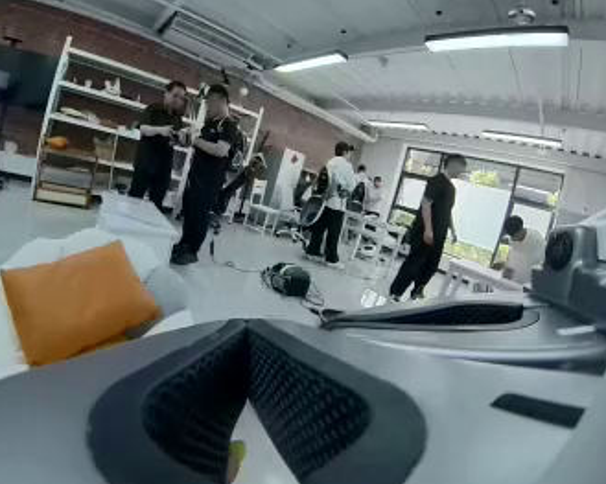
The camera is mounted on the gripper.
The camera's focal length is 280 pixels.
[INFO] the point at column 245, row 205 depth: 4.66 metres.
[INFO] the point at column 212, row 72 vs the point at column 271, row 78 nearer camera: The point at column 212, row 72.
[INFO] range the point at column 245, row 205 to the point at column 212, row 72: 2.37 metres.
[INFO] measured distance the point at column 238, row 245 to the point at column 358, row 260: 2.20 metres.
